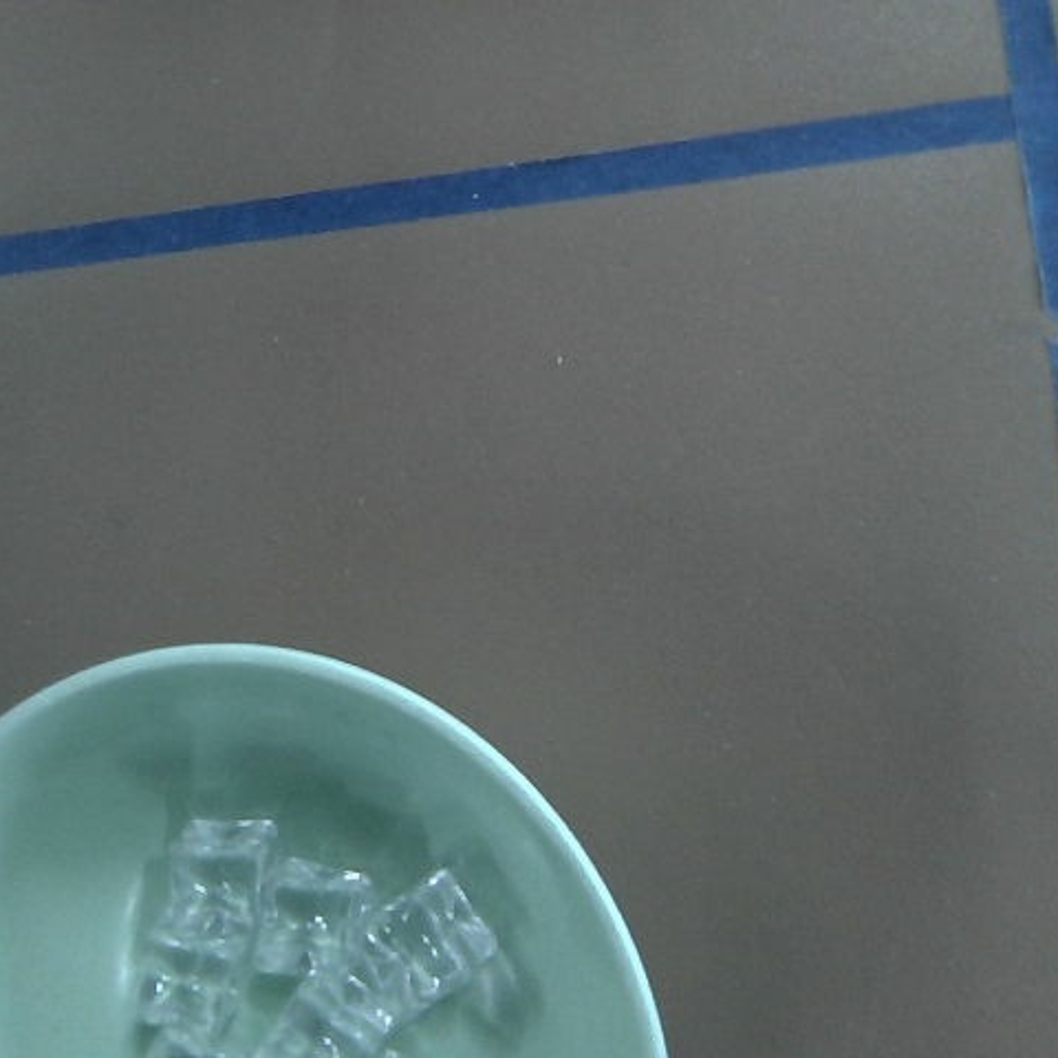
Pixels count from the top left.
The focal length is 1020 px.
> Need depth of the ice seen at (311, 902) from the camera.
Close to 201 mm.
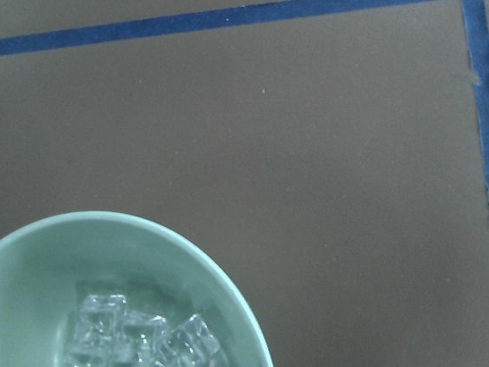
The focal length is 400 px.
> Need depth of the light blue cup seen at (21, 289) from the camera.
Close to 175 mm.
